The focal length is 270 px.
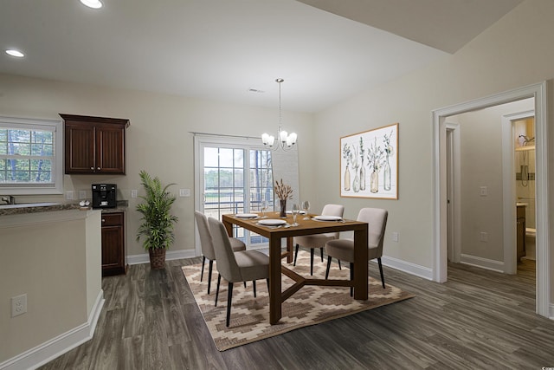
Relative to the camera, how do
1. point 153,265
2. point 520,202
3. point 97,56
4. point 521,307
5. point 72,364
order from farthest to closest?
point 520,202 → point 153,265 → point 97,56 → point 521,307 → point 72,364

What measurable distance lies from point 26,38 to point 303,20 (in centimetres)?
282

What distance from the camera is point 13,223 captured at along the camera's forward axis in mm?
1730

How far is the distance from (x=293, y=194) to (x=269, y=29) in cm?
326

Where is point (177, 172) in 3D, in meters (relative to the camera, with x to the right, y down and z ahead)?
(-1.66, -0.20, 4.55)

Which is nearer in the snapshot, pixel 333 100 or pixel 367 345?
pixel 367 345

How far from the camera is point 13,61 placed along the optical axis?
3.27 m

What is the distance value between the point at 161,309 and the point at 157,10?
2.77 metres

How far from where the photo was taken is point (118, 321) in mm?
2426

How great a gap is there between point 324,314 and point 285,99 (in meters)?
3.57

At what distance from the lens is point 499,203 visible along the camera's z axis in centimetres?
385

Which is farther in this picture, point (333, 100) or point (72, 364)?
point (333, 100)

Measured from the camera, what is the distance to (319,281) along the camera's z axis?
8.77ft

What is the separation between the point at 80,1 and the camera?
2287 millimetres

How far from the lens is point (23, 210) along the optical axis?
5.55ft

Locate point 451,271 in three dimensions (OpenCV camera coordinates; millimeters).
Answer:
(2439, 1210, 3836)

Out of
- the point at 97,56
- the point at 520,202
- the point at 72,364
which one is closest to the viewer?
the point at 72,364

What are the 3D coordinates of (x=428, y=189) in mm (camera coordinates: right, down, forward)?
(1936, 55, 3516)

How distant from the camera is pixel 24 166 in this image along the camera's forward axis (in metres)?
3.73

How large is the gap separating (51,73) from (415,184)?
504cm

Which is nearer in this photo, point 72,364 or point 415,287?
point 72,364

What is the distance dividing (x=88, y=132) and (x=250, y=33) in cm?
262

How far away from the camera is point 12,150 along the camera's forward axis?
3680mm
